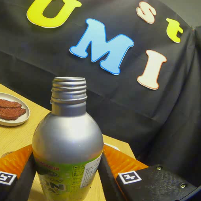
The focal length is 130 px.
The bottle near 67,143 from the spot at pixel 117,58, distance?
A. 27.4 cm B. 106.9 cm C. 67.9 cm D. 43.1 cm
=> C.
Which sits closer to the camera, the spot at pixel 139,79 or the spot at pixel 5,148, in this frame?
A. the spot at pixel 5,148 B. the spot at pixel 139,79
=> A.
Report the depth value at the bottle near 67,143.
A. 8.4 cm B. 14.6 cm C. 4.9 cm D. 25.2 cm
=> A.
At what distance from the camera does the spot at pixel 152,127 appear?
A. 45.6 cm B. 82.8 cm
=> B.
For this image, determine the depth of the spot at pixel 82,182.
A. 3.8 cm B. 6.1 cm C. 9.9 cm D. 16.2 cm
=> C.
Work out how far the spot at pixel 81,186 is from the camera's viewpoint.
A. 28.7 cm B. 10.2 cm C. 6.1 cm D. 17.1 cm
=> B.
